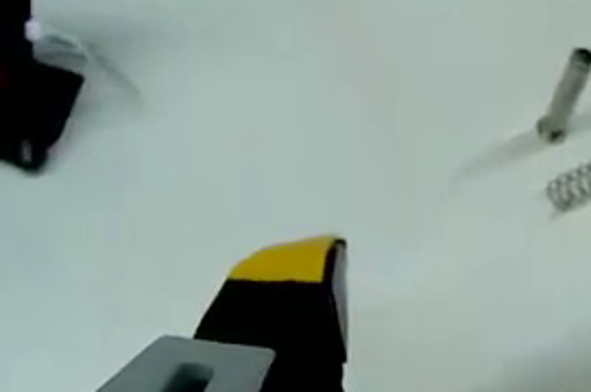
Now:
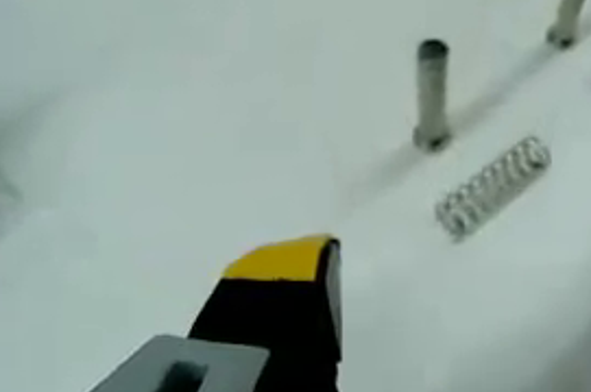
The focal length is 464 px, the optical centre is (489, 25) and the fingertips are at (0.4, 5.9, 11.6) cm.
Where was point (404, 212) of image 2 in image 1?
[514, 187]
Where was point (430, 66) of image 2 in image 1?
[578, 67]
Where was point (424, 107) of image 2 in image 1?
[557, 102]
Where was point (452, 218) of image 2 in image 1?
[562, 194]
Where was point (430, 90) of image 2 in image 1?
[569, 88]
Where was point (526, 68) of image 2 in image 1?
out of view
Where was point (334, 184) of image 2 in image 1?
[454, 157]
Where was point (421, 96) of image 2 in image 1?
[559, 92]
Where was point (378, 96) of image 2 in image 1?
[501, 94]
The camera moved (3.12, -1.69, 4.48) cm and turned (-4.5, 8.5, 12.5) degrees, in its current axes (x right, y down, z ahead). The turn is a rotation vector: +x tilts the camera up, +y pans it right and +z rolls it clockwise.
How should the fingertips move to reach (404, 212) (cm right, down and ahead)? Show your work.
In image 1: (514, 187)
Lens distortion: too large to triangulate
Estimated depth ≈ 17.4 cm
Right of the camera ≈ -3.4 cm
Down from the camera ≈ 7.5 cm
From the fingertips = (right, down, depth) - fingertips = (-3.4, 7.5, 17.4) - (0.4, 5.9, 11.6) = (-3.8, 1.6, 5.8) cm
Between the fingers? no
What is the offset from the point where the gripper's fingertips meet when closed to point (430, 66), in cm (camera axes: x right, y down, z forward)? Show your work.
In image 1: (578, 67)
Lens distortion: small
Corrected for the turn = (578, 67) rotated by (4.5, -8.5, -12.5) degrees = (511, 18)
Parallax in x = 511 - 430 = 81 px
Pixels from centre = 511 - 489 = 22 px
Depth = (focal length · move right - pixels from centre · move ahead) / parallax = (464 · 3.12 - 22 · 4.48) / 81 = (1447.68 - 98.56) / 81 = 1349.12 / 81 = 16.7 cm
Right of the camera = (x - centre x) · depth / focal length = (430 - 489) · 16.7 / 464 = -2.1 cm
Down from the camera = (y - centre y) · depth / focal length = (66 - 25) · 16.7 / 464 = 1.5 cm
From the fingertips = (right, down, depth) - fingertips = (-2.1, 1.5, 16.7) - (0.4, 5.9, 11.6) = (-2.5, -4.4, 5.1) cm
Between the fingers? no
